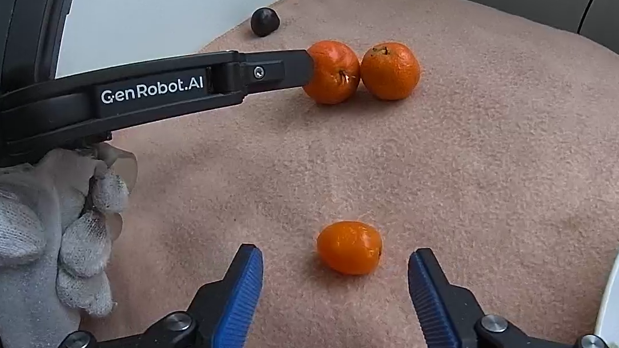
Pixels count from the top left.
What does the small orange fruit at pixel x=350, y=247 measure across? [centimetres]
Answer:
2.8
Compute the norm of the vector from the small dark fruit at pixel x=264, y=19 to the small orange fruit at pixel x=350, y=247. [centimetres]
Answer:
23.8
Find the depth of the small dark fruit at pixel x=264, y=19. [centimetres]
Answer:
29.9
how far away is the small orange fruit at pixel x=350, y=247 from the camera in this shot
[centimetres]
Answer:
14.4
